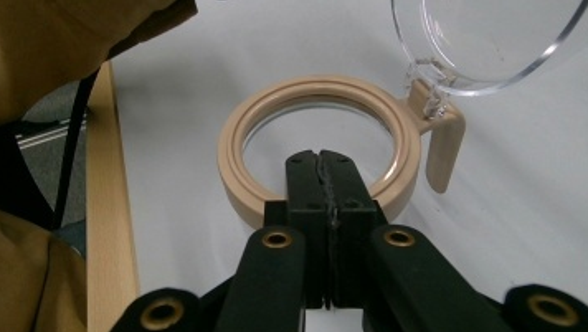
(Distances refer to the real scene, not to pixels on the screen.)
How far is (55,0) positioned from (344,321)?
249 mm

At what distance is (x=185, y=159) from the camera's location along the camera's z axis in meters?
0.26

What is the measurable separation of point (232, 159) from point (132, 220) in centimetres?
13.2

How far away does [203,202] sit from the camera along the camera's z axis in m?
0.24

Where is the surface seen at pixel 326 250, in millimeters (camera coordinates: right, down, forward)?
(7, 19, 80)

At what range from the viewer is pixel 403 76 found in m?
0.30

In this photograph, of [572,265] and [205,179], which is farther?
[205,179]

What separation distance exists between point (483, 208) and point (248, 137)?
15.3 cm

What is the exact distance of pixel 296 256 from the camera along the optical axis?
0.07 m

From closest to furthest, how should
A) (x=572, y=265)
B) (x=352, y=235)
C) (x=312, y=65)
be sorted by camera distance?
1. (x=352, y=235)
2. (x=572, y=265)
3. (x=312, y=65)

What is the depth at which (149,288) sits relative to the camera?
0.670ft

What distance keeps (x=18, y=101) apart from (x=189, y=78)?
0.13 m

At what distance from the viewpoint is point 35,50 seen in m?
0.23

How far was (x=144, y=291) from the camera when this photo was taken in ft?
0.67

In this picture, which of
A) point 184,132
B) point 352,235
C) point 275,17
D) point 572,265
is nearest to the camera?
point 352,235

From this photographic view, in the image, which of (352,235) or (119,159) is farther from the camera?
(119,159)

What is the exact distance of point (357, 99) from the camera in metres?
0.16

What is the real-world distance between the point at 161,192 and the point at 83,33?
0.12 m

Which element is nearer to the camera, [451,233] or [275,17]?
[451,233]

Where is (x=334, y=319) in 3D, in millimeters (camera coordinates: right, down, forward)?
(21, 79, 187)

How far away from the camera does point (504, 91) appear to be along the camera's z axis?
27.9 centimetres

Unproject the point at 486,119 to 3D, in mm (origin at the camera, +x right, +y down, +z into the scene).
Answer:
(140, -34, 262)
